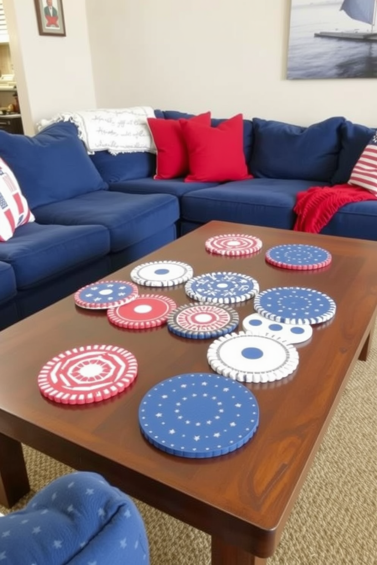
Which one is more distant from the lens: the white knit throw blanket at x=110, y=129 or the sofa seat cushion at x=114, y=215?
white knit throw blanket
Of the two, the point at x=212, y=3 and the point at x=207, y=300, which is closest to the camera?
point at x=207, y=300
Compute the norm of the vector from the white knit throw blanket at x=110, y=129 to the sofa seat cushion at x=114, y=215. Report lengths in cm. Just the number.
99
